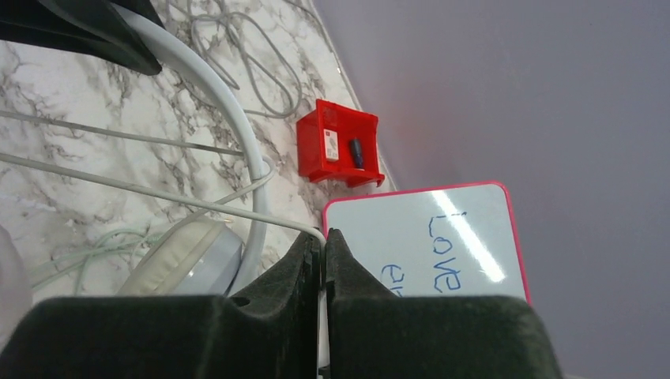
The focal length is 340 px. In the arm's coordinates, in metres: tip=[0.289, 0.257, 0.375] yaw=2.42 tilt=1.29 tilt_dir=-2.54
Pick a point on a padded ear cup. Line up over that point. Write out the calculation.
Padded ear cup: pixel (166, 264)
Spot straight below the gripper: (140, 280)
Gap right in the image ≈ -0.053 m (as if seen from straight overhead; perspective puts the point's pixel right of the landing spot)
Gap up in the image ≈ -0.013 m (as if seen from straight overhead; perspective puts the point's pixel above the landing spot)
Image right, in the arm's axes = (cos(yaw), sin(yaw)) = (cos(2.42), sin(2.42)) = (-0.751, 0.661)
Image up, in the arm's axes = (-sin(yaw), cos(yaw)) = (-0.661, -0.751)
Move = gap right × image right + gap up × image up = -0.053 × (-0.751, 0.661) + (-0.013) × (-0.661, -0.751) = (0.048, -0.025) m
New position = tip + move = (0.289, 0.257) + (0.048, -0.025) = (0.337, 0.232) m
Distance to move = √(0.048² + (-0.025)²) = 0.054 m
Lined up before moving (within 0.02 m)? 0.054 ≥ 0.02, so no
